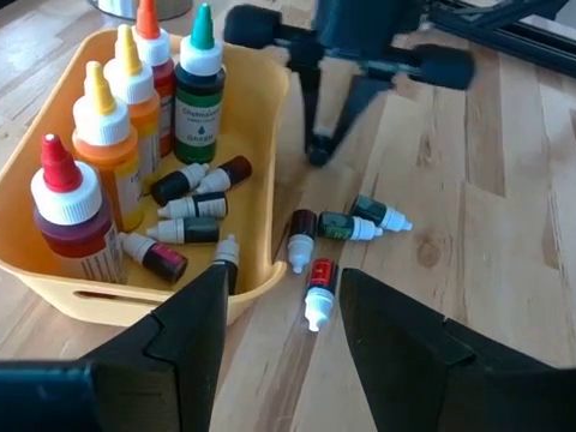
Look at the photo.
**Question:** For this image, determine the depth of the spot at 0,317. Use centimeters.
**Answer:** 21 centimeters

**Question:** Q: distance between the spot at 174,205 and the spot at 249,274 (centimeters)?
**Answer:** 7 centimeters

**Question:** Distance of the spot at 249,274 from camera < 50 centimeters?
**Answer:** yes

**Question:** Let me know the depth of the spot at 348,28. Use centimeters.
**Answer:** 25 centimeters

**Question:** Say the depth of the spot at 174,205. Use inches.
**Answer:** 10 inches

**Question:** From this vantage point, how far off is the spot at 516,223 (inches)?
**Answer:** 14 inches

